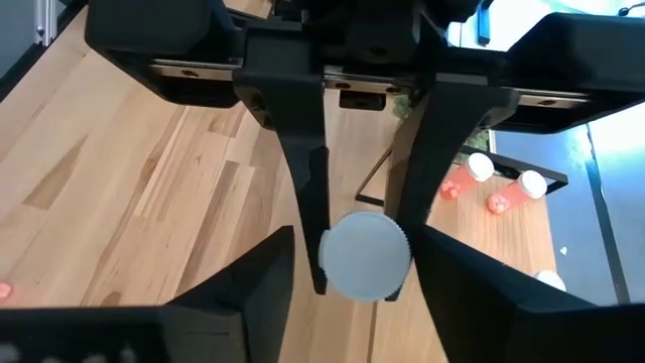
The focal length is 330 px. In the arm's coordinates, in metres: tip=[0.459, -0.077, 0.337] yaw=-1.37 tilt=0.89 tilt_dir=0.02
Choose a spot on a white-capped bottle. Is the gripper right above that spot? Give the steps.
White-capped bottle: pixel (365, 256)
Spot straight below the gripper: (359, 237)
Offset right in the picture ≈ 0.001 m
Offset up in the picture ≈ -0.007 m
Picture right, in the arm's axes = (cos(yaw), sin(yaw)) = (cos(-1.37), sin(-1.37)) = (0.199, -0.980)
Picture up, in the arm's axes = (-sin(yaw), cos(yaw)) = (0.980, 0.199)
Move = offset right × picture right + offset up × picture up = 0.001 × (0.199, -0.980) + (-0.007) × (0.980, 0.199) = (-0.007, -0.002) m
Goal = tip + move = (0.459, -0.077) + (-0.007, -0.002) = (0.452, -0.079) m
Distance to move = √((-0.007)² + (-0.002)²) = 0.007 m
Lined up (within 0.02 m)? 0.007 < 0.02, so yes
